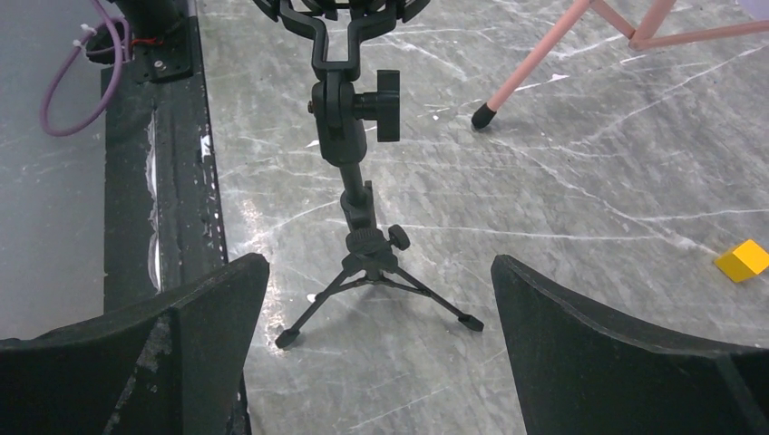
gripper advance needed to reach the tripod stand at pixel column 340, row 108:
5.0 centimeters
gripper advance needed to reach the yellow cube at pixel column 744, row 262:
10.9 centimeters
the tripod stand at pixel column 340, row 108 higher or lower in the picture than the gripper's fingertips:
higher
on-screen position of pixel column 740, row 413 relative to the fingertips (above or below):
below
